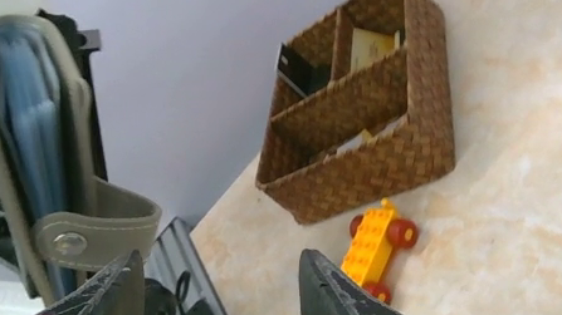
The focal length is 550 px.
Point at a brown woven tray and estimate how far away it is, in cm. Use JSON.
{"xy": [319, 180], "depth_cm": 54.5}
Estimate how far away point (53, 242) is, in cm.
16.1
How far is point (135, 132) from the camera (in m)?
0.778
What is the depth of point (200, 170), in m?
0.834
